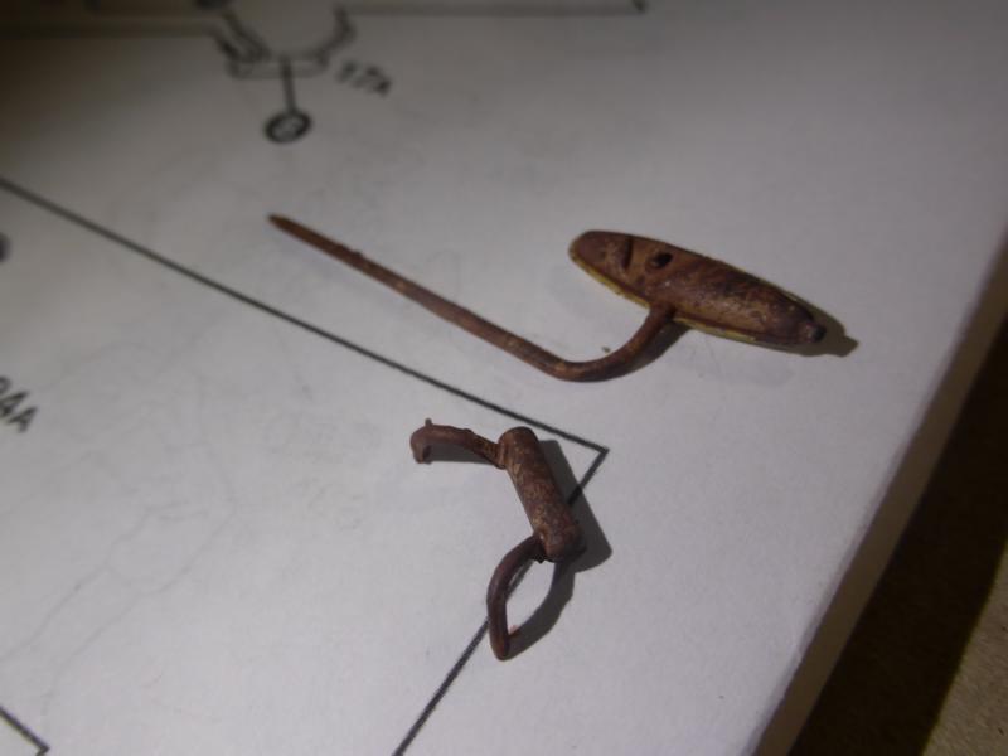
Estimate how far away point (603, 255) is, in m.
0.101
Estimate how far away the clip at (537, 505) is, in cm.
8.5
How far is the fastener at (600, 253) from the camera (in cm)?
10.4
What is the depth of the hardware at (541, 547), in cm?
8.5
